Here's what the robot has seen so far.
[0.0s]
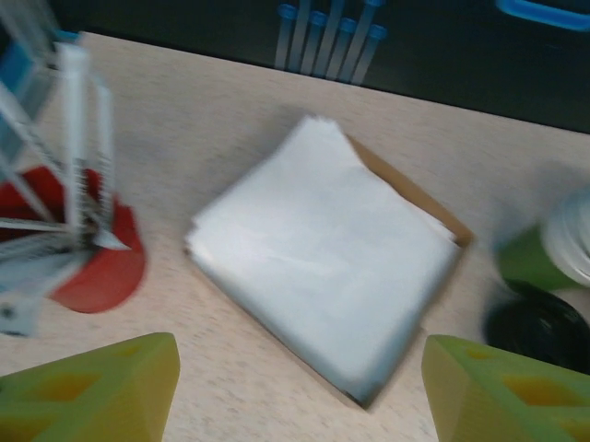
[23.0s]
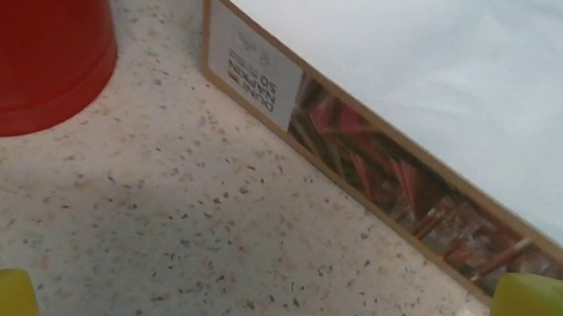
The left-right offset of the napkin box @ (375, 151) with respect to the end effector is 1.6 inches right.
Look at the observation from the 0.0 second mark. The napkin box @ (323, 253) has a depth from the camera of 14.5 inches.
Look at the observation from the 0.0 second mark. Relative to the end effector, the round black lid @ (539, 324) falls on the right.
